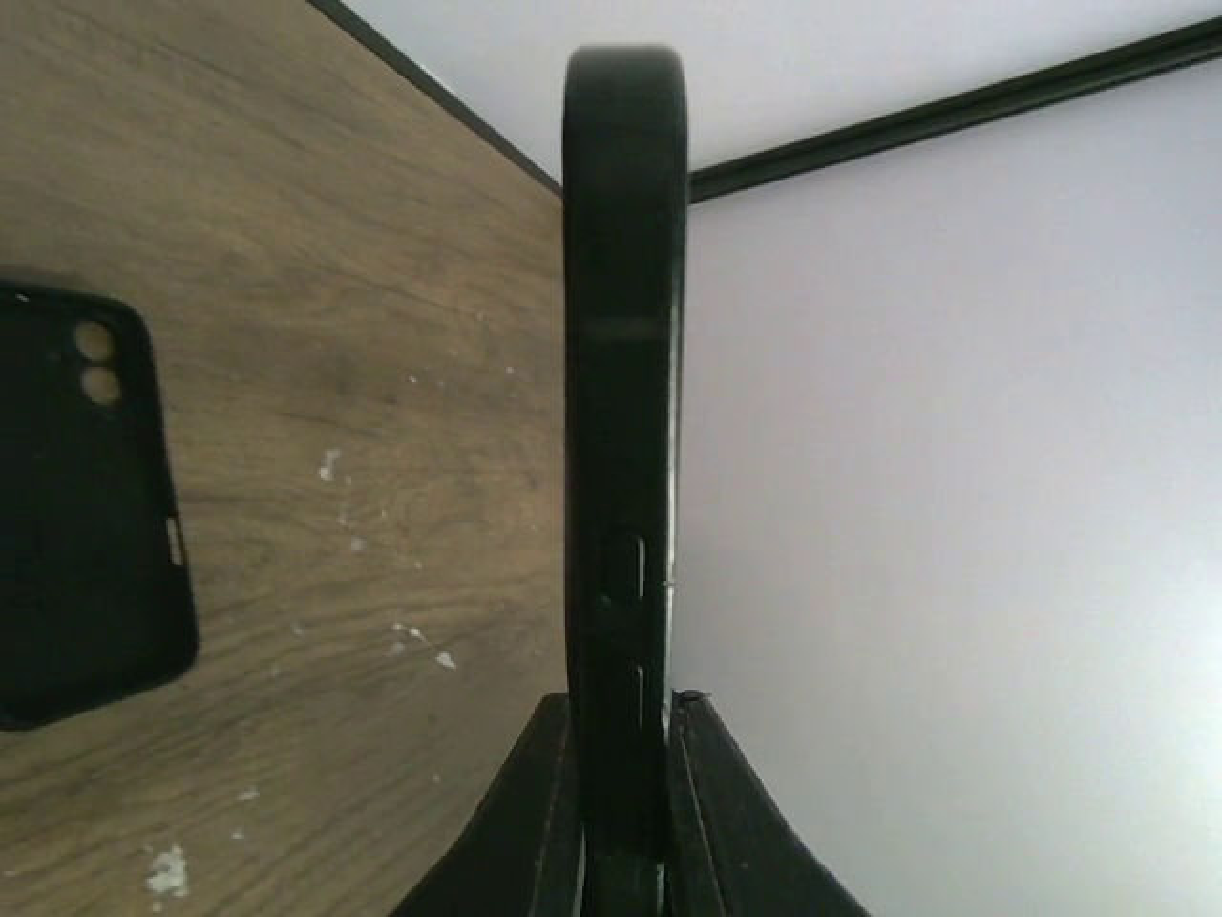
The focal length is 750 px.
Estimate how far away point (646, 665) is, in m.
0.074
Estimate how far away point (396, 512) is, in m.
0.453
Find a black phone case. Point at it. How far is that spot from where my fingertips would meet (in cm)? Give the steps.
Where the fingertips would meet: pixel (623, 737), depth ≈ 9.5 cm
Black phone case: pixel (96, 583), depth ≈ 27.3 cm
Ahead = object depth − fingertip depth = 27.3 − 9.5 = 17.8 cm
Right of the fingertips ≈ -19.3 cm
Down from the fingertips ≈ 0.9 cm
Distance = √(ahead² + right² + down²) = √(17.8² + (-19.3)² + 0.9²) = 26.3 cm
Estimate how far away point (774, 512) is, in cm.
87.2
